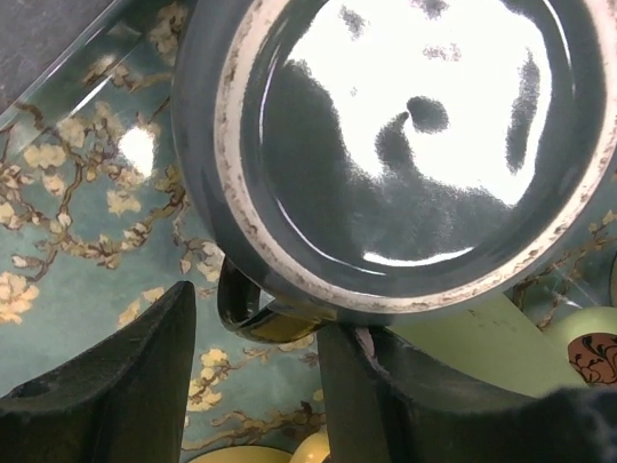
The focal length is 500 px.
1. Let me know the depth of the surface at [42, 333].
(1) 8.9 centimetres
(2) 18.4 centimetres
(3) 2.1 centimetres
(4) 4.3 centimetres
(2)
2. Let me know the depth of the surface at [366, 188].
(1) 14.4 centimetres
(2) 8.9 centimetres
(2)
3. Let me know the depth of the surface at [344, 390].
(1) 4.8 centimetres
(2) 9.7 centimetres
(2)
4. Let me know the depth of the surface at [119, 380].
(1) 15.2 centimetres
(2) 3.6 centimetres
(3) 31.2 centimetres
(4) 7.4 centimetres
(4)
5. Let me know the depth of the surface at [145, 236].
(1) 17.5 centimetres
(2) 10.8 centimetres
(1)
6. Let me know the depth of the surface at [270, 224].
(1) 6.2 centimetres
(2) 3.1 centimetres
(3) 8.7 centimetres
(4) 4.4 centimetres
(3)
